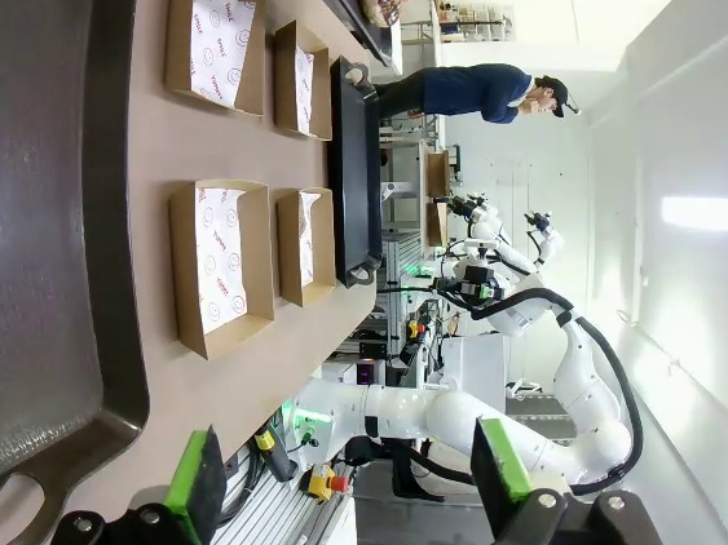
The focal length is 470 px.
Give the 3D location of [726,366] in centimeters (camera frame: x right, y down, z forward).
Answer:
(208.0, 52.6, 208.7)

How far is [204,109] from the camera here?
1.356 feet

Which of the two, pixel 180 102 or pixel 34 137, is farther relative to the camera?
pixel 180 102

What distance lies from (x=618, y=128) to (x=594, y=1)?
4.343ft

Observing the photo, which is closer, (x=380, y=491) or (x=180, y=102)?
(x=180, y=102)

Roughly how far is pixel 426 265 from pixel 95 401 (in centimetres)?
268.5

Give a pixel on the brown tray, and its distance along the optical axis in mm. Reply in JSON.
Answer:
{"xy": [31, 221], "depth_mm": 221}

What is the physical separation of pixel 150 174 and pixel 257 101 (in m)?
0.158

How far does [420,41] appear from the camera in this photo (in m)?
3.855

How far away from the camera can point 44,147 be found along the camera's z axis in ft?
0.746

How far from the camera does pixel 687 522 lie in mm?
2188

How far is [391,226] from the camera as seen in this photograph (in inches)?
107.56

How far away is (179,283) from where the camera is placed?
14.29 inches

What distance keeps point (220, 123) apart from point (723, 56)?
115.54 inches

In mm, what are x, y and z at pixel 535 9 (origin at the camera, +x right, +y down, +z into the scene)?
(1687, -2583, 3893)

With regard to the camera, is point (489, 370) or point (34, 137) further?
point (489, 370)

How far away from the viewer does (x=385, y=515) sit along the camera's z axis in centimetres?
383.4

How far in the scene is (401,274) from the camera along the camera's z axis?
2542 mm
